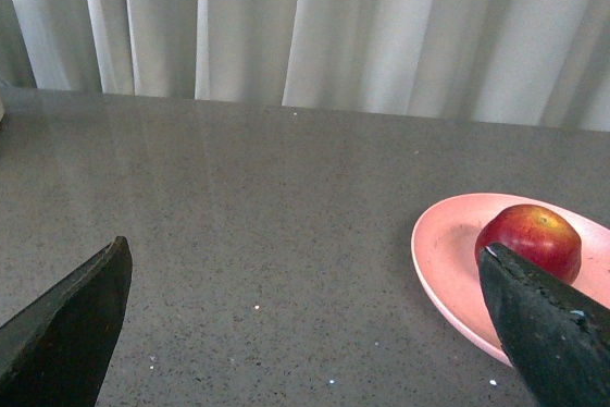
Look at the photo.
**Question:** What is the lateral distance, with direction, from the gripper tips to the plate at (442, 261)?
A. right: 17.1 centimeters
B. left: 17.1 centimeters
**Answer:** A. right: 17.1 centimeters

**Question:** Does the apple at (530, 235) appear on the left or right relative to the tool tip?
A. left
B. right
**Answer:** B. right

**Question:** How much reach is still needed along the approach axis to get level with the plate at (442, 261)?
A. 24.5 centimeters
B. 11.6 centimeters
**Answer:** A. 24.5 centimeters

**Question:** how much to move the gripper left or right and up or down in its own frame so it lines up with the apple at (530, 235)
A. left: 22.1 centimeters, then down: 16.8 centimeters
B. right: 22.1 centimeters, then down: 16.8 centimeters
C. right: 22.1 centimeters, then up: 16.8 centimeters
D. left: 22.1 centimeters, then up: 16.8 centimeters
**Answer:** B. right: 22.1 centimeters, then down: 16.8 centimeters

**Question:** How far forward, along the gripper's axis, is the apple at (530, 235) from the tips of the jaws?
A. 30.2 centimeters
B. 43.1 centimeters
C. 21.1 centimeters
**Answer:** C. 21.1 centimeters

